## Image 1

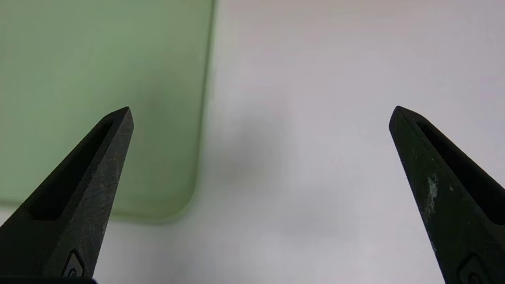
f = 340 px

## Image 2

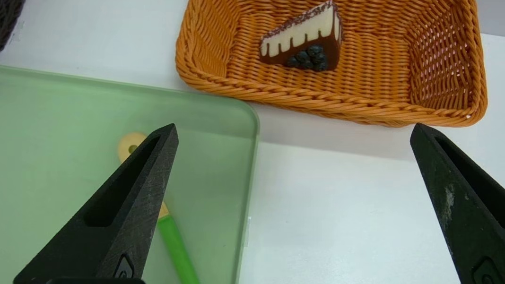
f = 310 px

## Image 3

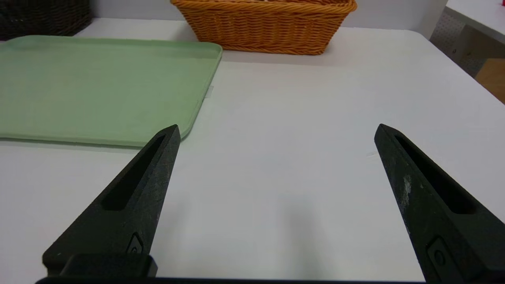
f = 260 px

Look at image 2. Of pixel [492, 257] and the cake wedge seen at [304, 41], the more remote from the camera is the cake wedge seen at [304, 41].
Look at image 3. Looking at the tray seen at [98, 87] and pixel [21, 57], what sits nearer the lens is the tray seen at [98, 87].
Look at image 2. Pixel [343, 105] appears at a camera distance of 27.1 cm.
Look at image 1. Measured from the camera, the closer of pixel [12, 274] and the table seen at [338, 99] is pixel [12, 274].
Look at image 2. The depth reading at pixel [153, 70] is 38.1 cm.
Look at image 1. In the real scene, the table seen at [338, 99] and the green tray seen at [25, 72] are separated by 29.5 cm, point to point.
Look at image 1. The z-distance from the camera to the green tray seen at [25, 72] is 30.6 cm.
